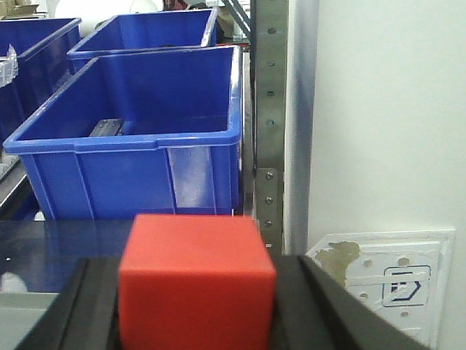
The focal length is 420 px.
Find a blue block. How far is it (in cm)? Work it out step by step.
Pixel: (172, 163)
Edges: (6, 140), (241, 129)
Span in the image = √((241 - 6)² + (140 - 129)²) = 235 px
True span ≈ 34.6 cm
Distance = focal length · true span / span in the image = 420 · 34.6 / 235 = 61.8 cm
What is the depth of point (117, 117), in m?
1.047
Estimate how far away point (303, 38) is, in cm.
80.1
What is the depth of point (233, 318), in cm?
8.6
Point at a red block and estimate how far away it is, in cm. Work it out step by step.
Pixel: (198, 274)
Edges: (119, 302), (272, 302)
Span in the image = 272 - 119 = 153 px
True span ≈ 3.1 cm
Distance = focal length · true span / span in the image = 420 · 3.1 / 153 = 8.5 cm
